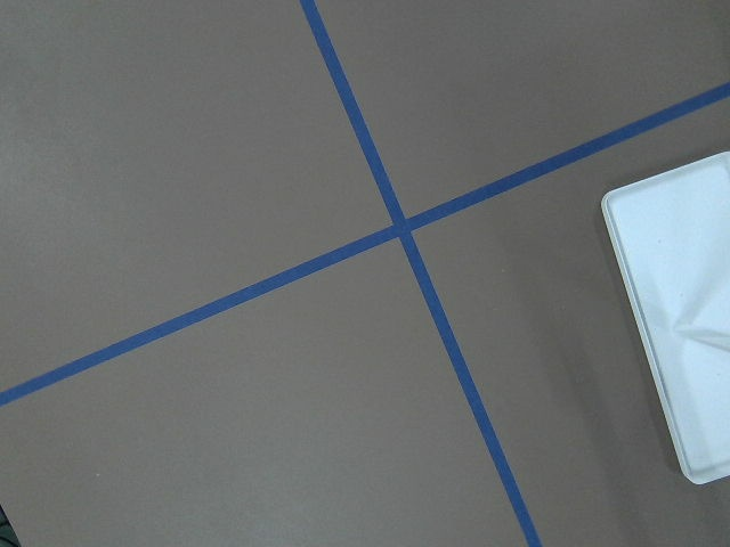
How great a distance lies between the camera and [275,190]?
16.25 inches

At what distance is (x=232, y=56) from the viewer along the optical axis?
0.404 metres

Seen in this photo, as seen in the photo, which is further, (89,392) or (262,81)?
(89,392)

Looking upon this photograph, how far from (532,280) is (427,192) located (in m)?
0.107

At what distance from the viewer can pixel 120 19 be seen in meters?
0.404

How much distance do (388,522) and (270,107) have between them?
1.132 feet

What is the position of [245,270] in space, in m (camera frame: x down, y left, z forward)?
(-0.005, 0.095, 0.419)

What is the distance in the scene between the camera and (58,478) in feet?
1.440

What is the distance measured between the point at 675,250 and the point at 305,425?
320mm

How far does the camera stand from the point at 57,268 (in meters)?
0.423

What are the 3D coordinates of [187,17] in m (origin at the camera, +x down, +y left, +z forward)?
(-0.197, 0.135, 0.403)

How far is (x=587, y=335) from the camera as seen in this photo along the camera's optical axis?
41.6cm

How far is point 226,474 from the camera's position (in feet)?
1.426

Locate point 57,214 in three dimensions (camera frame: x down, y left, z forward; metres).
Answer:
(-0.049, 0.244, 0.419)

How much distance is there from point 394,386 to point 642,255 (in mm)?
218

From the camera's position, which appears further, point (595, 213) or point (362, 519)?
point (362, 519)

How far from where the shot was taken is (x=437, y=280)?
416 millimetres

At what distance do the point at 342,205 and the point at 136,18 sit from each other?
212mm

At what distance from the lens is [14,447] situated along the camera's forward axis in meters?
0.438

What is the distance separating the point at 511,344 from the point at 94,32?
0.404 m
